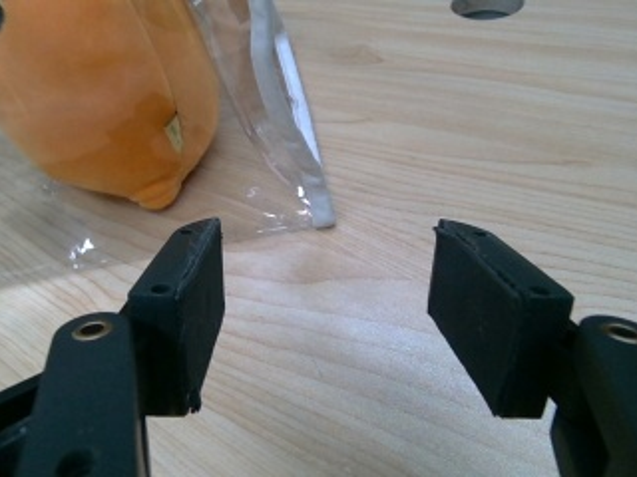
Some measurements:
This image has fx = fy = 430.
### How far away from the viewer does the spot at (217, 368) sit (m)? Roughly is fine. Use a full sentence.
From where the picture was taken, the spot at (217, 368) is about 0.17 m away.

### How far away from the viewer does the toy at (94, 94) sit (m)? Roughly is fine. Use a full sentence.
From where the picture was taken, the toy at (94, 94) is about 0.18 m away.

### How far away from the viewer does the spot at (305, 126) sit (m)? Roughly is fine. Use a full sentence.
From where the picture was taken, the spot at (305, 126) is about 0.26 m away.

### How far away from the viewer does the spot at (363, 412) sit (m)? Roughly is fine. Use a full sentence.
From where the picture was taken, the spot at (363, 412) is about 0.16 m away.

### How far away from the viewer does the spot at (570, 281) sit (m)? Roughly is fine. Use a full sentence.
From where the picture was taken, the spot at (570, 281) is about 0.18 m away.

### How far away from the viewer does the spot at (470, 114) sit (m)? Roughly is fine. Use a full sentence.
From where the picture was taken, the spot at (470, 114) is about 0.25 m away.

